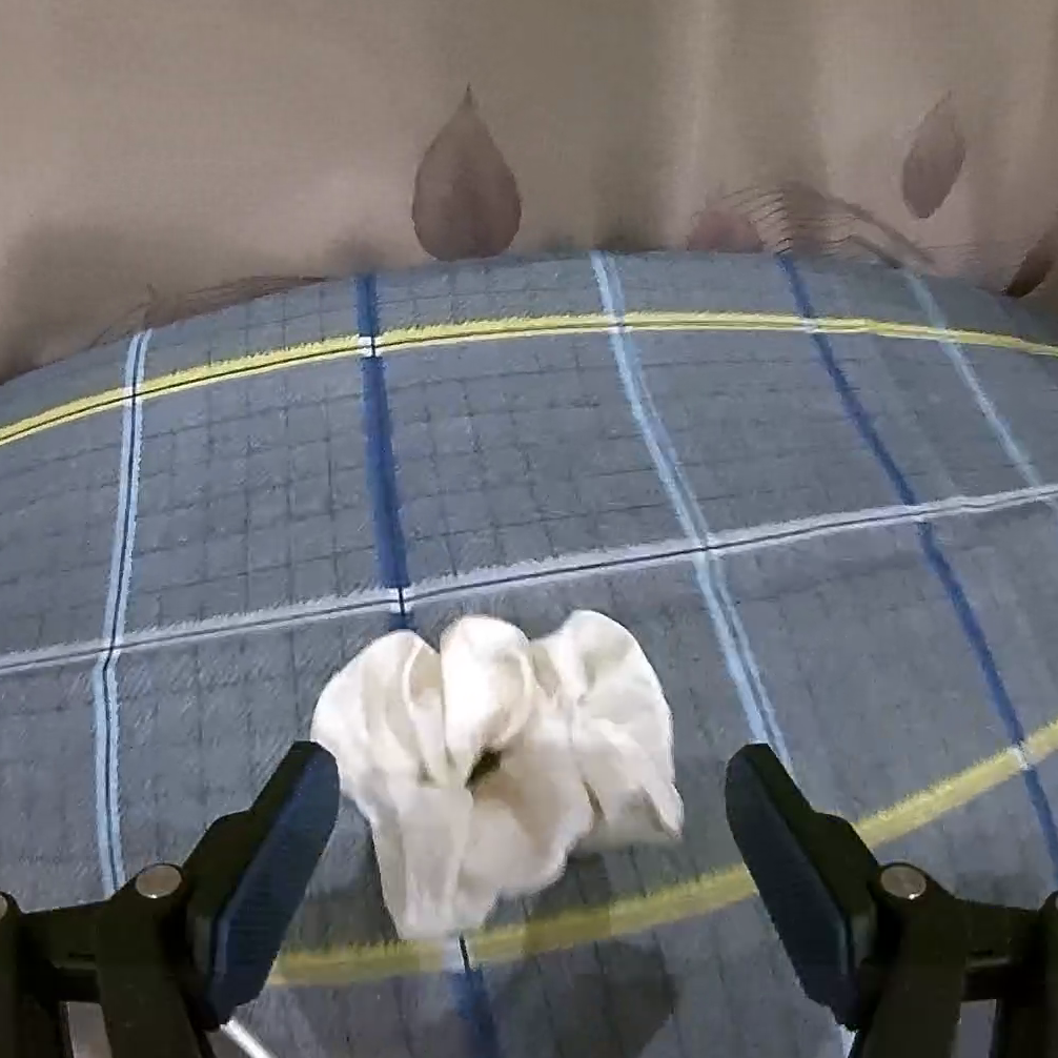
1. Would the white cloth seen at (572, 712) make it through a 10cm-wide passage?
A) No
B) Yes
B
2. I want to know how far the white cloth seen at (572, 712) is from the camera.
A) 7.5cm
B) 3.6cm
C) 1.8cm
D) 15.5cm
D
